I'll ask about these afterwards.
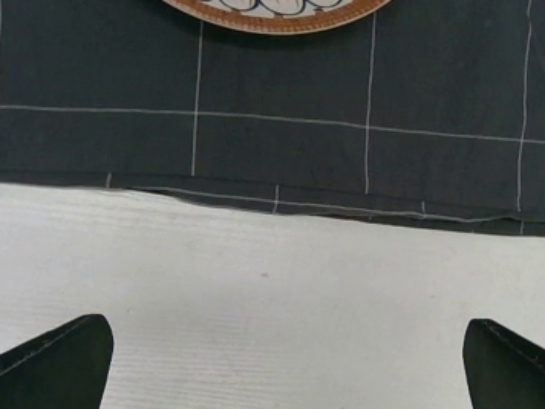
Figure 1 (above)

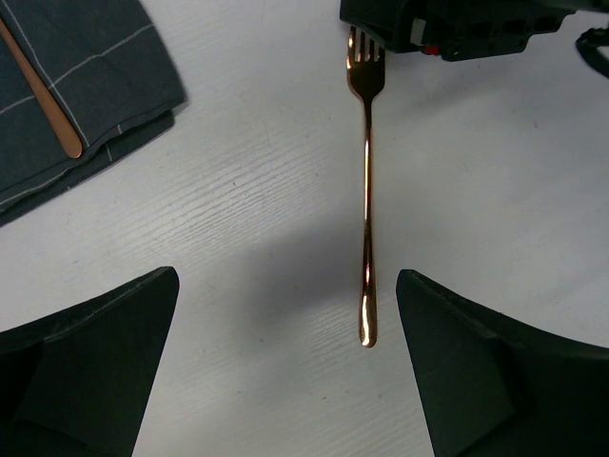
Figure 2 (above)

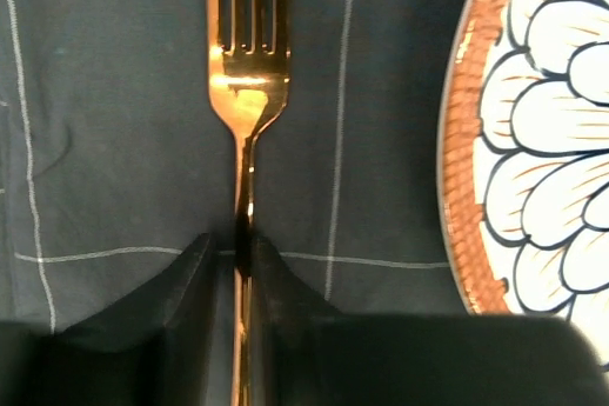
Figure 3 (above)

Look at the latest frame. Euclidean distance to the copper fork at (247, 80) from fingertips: 5.3 cm.
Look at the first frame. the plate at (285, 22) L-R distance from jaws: 0.7 cm left.
